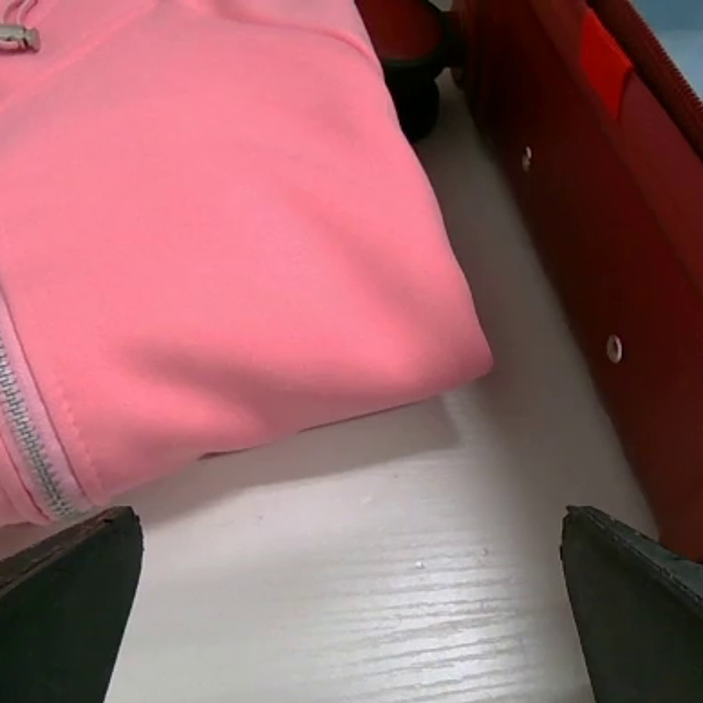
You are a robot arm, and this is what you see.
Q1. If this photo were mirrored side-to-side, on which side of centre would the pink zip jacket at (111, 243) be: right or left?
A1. Right.

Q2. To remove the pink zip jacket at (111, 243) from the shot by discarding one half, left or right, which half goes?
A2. Left.

